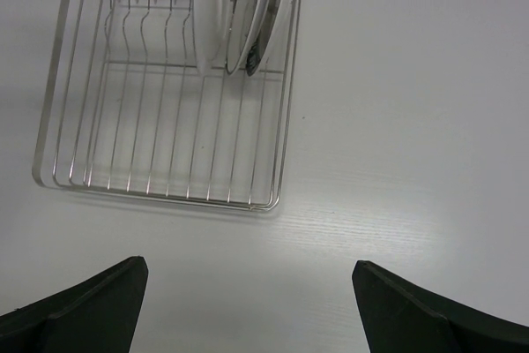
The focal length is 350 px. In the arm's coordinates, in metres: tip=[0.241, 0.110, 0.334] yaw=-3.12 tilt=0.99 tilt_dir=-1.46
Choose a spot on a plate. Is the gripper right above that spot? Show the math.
Plate: pixel (248, 26)
Where the gripper would land: (280, 264)
Error right in the image ≈ -0.026 m
Error up in the image ≈ 0.263 m
Image right, in the arm's axes = (cos(yaw), sin(yaw)) = (cos(-3.12), sin(-3.12)) = (-1.000, -0.022)
Image up, in the arm's axes = (-sin(yaw), cos(yaw)) = (0.022, -1.000)
Move = error right · image right + error up · image up = -0.026 · (-1.000, -0.022) + 0.263 · (0.022, -1.000) = (0.032, -0.262) m
Target = tip + move = (0.241, 0.110) + (0.032, -0.262) = (0.273, -0.152) m
Distance to move = √(0.032² + (-0.262)²) = 0.264 m
Lined up (within 0.02 m)? 0.264 ≥ 0.02, so no
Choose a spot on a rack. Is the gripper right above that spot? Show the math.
Rack: pixel (139, 127)
Where the gripper would land: (280, 264)
Error right in the image ≈ -0.212 m
Error up in the image ≈ 0.207 m
Image right, in the arm's axes = (cos(yaw), sin(yaw)) = (cos(-3.12), sin(-3.12)) = (-1.000, -0.022)
Image up, in the arm's axes = (-sin(yaw), cos(yaw)) = (0.022, -1.000)
Move = error right · image right + error up · image up = -0.212 · (-1.000, -0.022) + 0.207 · (0.022, -1.000) = (0.217, -0.202) m
Target = tip + move = (0.241, 0.110) + (0.217, -0.202) = (0.458, -0.092) m
Distance to move = √(0.217² + (-0.202)²) = 0.296 m
Lined up (within 0.02 m)? 0.296 ≥ 0.02, so no
